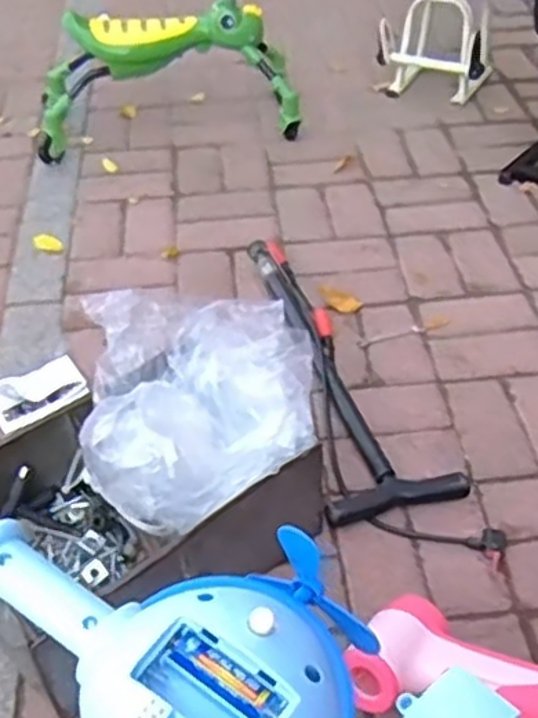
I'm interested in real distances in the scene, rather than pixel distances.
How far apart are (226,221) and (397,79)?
630 mm

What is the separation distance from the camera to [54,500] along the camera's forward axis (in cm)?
104.6

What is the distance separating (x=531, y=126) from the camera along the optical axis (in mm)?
1832

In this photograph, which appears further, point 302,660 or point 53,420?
point 53,420

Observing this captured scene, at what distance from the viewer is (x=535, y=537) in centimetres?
106.2

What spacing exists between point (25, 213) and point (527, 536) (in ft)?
3.536

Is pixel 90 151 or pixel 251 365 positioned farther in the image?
pixel 90 151

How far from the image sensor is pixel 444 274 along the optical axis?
1454 mm

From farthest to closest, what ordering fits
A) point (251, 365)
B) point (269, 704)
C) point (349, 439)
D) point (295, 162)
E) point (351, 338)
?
point (295, 162) → point (351, 338) → point (349, 439) → point (251, 365) → point (269, 704)

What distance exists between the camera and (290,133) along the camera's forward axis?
1.798m

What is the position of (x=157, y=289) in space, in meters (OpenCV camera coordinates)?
(-0.193, -0.118, 1.454)

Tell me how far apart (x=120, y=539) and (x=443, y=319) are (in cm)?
65.0

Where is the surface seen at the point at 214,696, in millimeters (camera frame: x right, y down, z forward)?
(-23, 144, 343)

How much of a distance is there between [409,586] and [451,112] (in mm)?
1222

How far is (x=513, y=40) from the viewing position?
2.047 metres

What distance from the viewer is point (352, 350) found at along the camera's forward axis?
4.333 feet

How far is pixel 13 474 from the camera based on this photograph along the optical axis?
0.998 m

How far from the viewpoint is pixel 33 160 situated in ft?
5.732

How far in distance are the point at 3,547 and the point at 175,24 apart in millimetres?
1491

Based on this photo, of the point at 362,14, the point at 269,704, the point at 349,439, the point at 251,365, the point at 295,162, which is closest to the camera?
the point at 269,704

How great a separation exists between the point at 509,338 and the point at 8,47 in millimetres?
1527

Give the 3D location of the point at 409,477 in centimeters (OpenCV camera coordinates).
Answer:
(19.1, 16.2, 112.6)

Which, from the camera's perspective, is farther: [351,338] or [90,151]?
[90,151]
